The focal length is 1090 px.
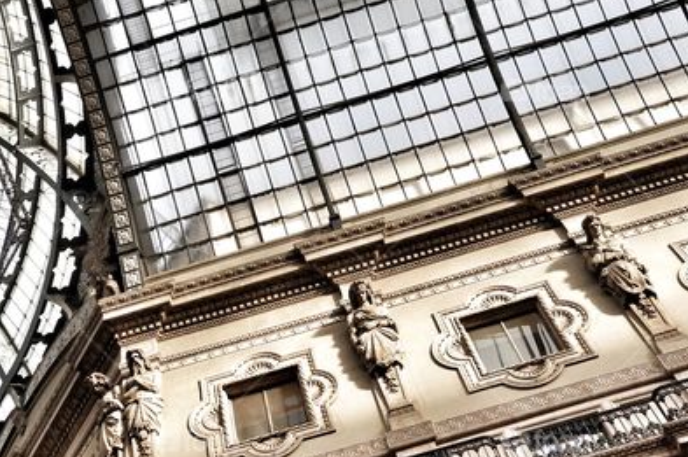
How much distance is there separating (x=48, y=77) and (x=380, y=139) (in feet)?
22.4

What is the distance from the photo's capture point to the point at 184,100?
71.4 ft

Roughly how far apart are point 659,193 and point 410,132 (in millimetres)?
4863

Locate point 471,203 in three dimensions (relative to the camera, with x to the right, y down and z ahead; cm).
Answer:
(214, -45, 1943)

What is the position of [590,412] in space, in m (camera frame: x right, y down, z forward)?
(3.10, 2.33, 15.09)

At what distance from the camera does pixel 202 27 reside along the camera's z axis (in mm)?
21752

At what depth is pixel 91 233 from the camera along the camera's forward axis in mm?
21471

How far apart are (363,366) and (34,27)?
9.73 metres

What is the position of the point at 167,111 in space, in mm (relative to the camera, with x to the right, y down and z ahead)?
(-3553, -2357, 21697)

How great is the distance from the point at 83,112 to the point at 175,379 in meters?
6.33

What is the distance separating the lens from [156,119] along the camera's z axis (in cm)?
2163

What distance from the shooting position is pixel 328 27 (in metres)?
22.2

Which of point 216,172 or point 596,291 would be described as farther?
point 216,172

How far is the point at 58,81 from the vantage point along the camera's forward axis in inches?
841

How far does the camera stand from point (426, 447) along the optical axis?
51.3 ft

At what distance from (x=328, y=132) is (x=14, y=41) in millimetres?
6718

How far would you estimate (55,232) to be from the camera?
72.5 ft

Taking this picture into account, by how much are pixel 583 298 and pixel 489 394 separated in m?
2.38

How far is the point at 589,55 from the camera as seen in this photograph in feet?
72.4

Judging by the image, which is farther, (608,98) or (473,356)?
(608,98)
